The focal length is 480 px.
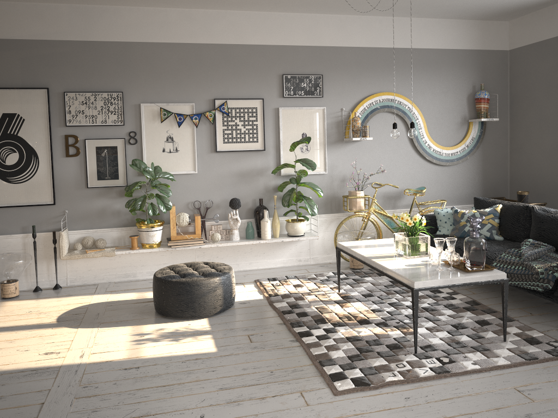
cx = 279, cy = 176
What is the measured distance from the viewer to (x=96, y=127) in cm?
521

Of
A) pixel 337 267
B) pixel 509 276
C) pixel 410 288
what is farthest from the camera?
pixel 337 267

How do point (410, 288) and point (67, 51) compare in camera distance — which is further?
point (67, 51)

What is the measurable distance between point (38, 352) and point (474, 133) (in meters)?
5.45

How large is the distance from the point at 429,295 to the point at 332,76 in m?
2.79

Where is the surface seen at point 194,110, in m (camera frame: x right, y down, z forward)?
(-0.95, -0.73, 5.42)

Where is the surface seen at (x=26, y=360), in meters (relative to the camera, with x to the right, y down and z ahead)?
(-1.75, 1.28, 3.34)

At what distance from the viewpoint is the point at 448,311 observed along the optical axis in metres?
4.03

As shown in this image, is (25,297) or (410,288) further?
(25,297)

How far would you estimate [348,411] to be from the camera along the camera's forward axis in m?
2.58

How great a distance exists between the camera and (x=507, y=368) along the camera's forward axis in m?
3.02

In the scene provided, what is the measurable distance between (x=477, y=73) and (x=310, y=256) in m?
3.23

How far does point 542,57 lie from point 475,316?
11.8 feet

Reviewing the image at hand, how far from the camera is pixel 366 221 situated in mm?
5771

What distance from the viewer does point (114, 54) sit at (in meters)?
5.21

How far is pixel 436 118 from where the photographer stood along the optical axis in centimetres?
619

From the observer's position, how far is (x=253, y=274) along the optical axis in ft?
17.9

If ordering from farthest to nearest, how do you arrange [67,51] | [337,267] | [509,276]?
[67,51]
[337,267]
[509,276]

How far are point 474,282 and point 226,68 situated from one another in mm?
3538

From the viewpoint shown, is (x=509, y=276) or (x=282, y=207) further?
(x=282, y=207)

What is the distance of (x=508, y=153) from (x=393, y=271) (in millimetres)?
3868

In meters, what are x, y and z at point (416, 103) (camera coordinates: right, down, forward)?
(1.74, -0.92, 6.11)

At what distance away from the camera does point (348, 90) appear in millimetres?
5878
